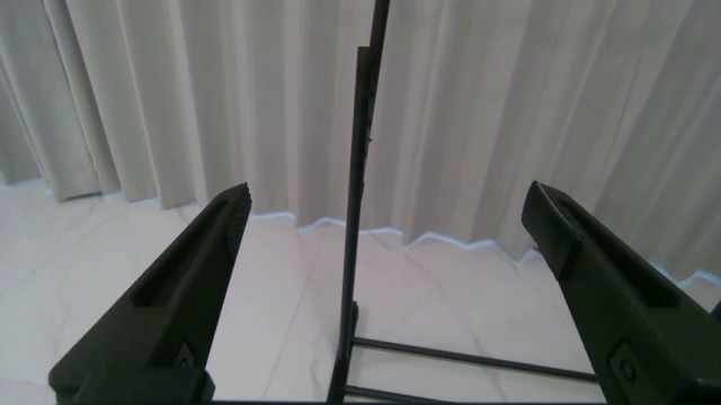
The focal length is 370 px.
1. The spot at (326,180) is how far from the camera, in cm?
about 137cm
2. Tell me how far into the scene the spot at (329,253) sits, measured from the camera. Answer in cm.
about 129cm
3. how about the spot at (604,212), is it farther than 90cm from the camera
yep
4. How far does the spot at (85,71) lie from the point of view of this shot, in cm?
about 123cm
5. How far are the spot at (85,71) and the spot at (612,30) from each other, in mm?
about 1660mm
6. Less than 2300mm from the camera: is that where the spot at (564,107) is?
yep
